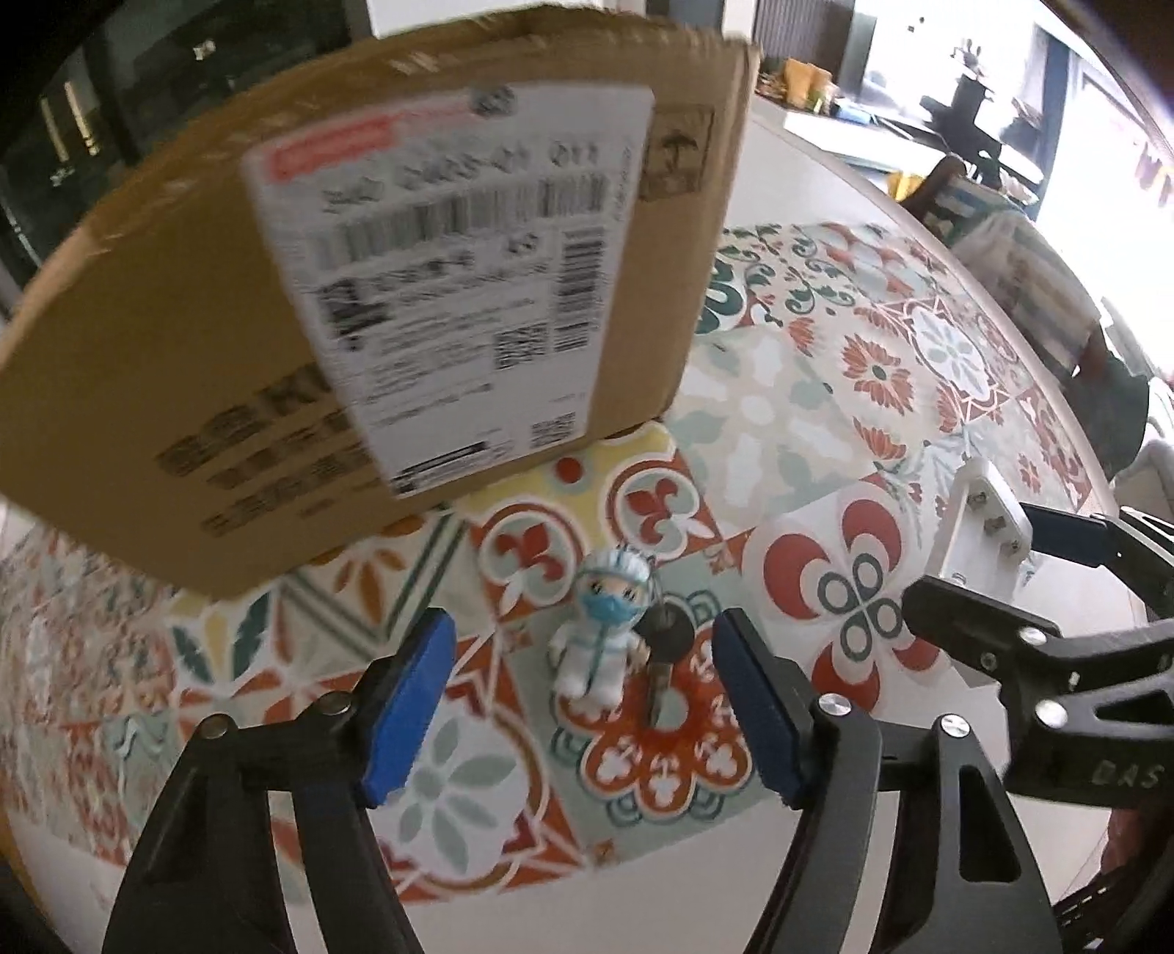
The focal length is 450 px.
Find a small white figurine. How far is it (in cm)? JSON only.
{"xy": [593, 650], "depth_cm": 13.8}
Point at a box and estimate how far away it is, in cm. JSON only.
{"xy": [532, 170], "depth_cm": 6.9}
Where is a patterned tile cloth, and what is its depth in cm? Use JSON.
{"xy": [845, 372], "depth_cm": 20.8}
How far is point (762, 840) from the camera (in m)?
0.123
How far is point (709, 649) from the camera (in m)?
0.154
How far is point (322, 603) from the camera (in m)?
0.161
